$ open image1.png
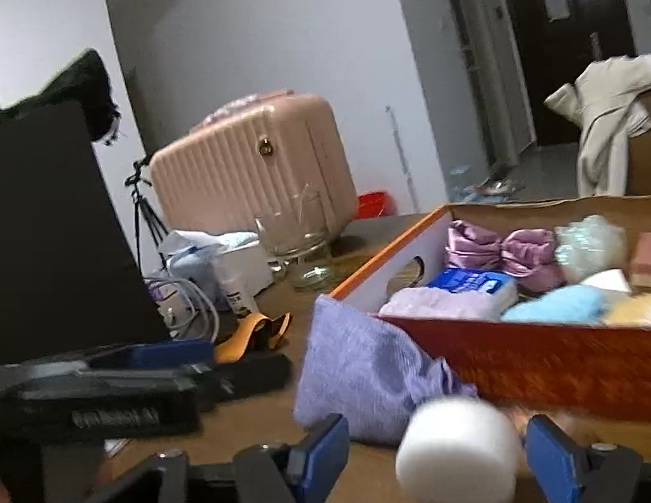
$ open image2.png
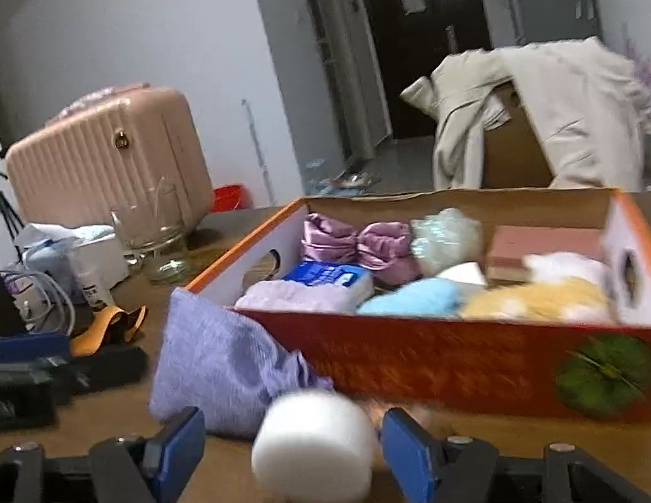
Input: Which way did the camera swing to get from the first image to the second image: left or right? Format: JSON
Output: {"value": "right"}
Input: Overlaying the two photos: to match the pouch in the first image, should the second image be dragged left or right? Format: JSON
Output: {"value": "right"}
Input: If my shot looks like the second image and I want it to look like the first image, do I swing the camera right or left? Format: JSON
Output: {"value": "left"}
